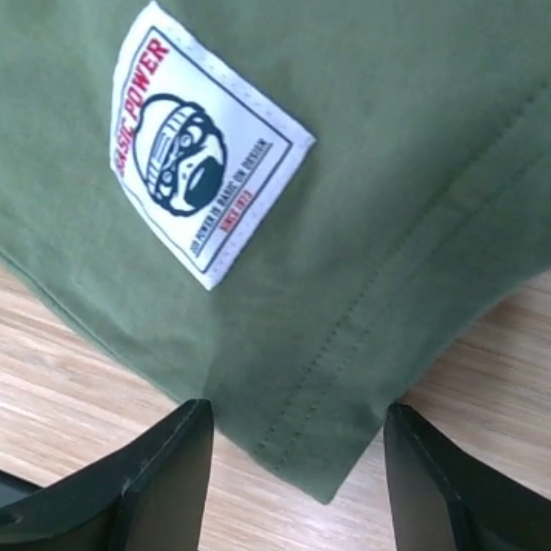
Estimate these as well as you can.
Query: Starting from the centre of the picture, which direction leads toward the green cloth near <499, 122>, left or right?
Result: right
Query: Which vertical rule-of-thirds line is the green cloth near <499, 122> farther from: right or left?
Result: left
